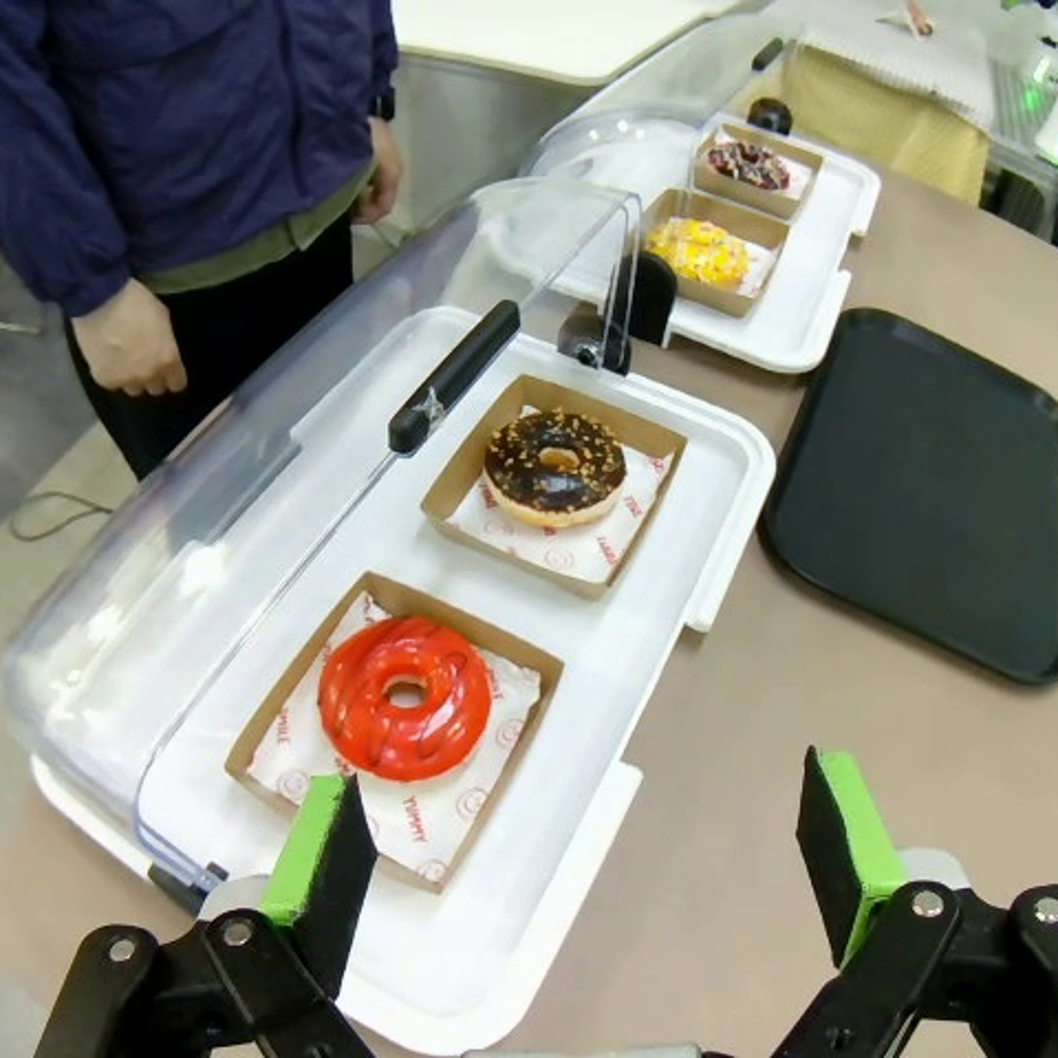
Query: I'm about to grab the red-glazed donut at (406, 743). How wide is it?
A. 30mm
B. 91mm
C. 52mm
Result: B
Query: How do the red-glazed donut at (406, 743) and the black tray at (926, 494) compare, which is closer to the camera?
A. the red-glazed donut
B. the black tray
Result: A
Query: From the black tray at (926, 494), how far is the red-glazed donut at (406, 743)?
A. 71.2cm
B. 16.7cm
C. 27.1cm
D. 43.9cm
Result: D
